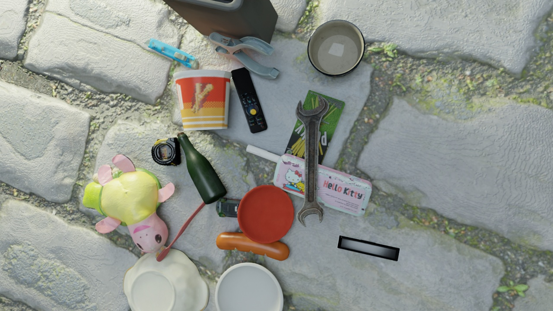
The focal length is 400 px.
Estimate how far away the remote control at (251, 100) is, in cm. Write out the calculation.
Edges: (238, 68), (260, 131)
Real size parallel to the image plane ~ 14.9 cm
Size in the image = sqrt((260 - 238)**2 + (131 - 68)**2) = 67 px
Depth = focal length * real size / size in the image = 400 * 14.9 / 67 = 89.0 cm
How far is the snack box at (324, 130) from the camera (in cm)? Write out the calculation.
Edges: (327, 95), (303, 158)
Real size parallel to the image plane ~ 14.3 cm
Size in the image = sqrt((327 - 303)**2 + (158 - 95)**2) = 67 px
Depth = focal length * real size / size in the image = 400 * 14.3 / 67 = 85.4 cm
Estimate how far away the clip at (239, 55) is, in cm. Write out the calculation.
Edges: (209, 35), (279, 73)
Real size parallel to the image plane ~ 17.6 cm
Size in the image = sqrt((279 - 209)**2 + (73 - 35)**2) = 80 px
Depth = focal length * real size / size in the image = 400 * 17.6 / 80 = 88.0 cm
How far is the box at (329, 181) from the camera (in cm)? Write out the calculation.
Edges: (275, 169), (368, 201)
Real size parallel to the image plane ~ 20.2 cm
Size in the image = sqrt((368 - 275)**2 + (201 - 169)**2) = 98 px
Depth = focal length * real size / size in the image = 400 * 20.2 / 98 = 82.4 cm
